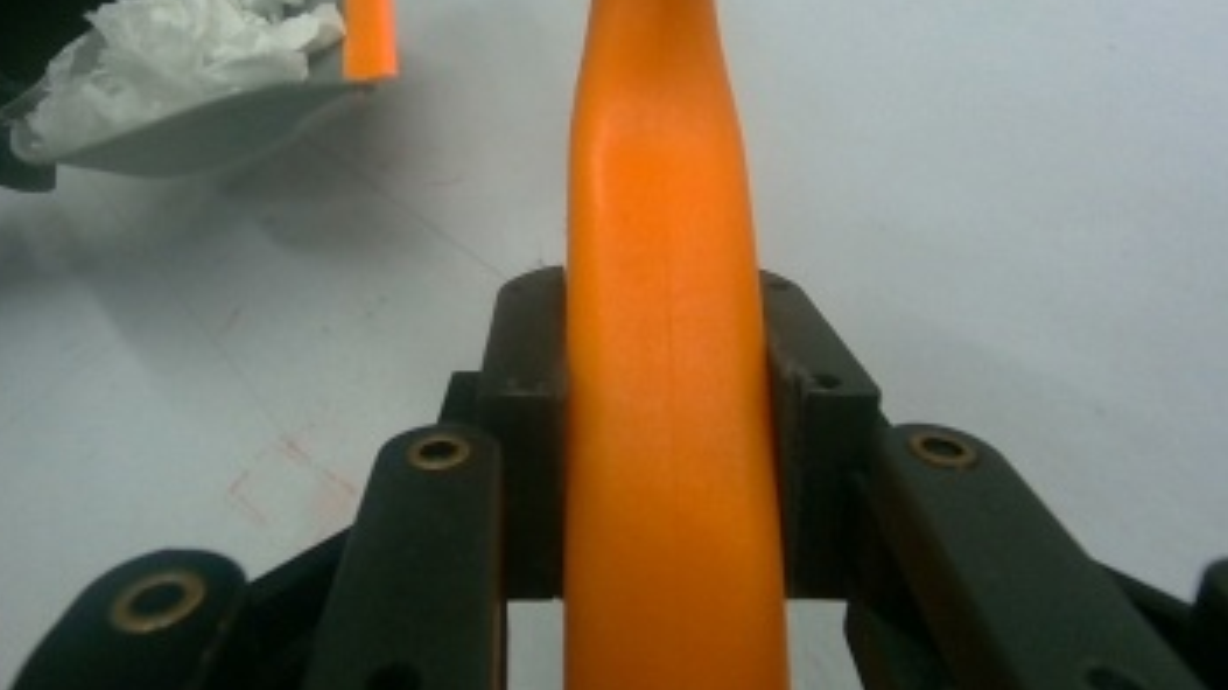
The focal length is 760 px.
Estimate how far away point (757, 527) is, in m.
0.077
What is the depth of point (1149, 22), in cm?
26.8
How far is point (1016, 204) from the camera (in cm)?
23.4
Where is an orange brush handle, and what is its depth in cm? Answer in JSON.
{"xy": [673, 583], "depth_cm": 7.5}
